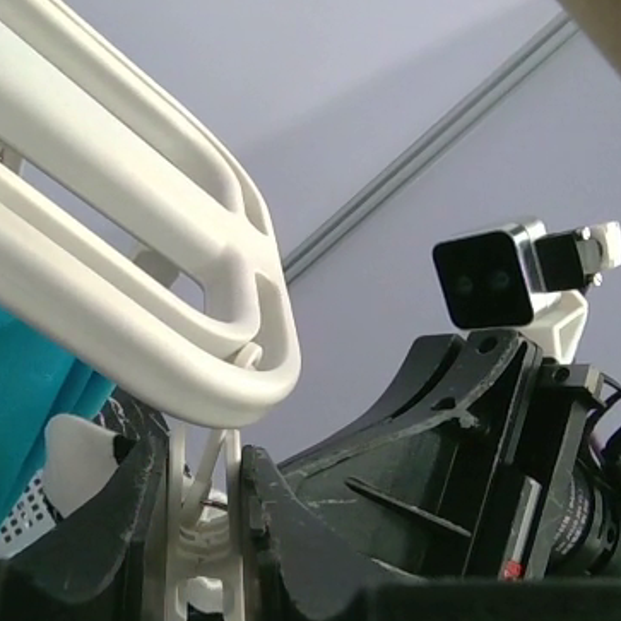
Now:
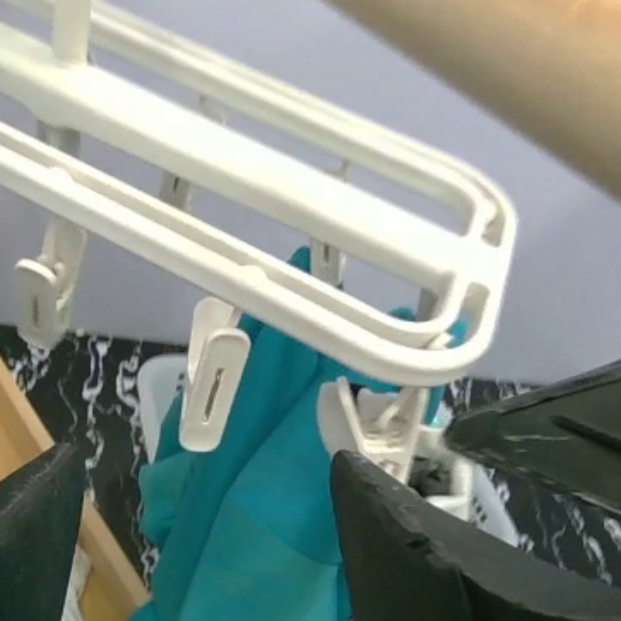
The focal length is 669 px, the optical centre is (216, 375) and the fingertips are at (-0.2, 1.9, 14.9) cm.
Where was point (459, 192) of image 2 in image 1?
[205, 154]
